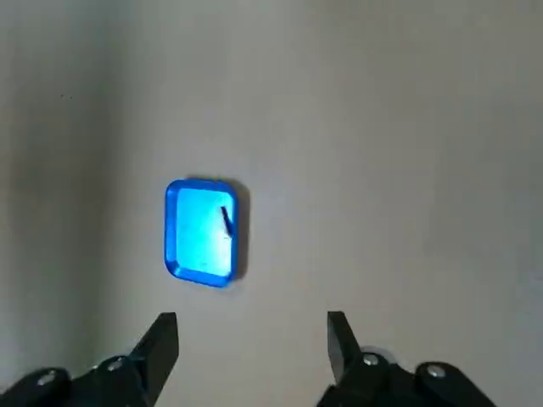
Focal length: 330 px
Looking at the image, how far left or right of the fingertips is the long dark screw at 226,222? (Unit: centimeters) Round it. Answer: Approximately 4 centimeters left.
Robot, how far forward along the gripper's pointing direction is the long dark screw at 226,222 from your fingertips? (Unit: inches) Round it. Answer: Around 7 inches to go.
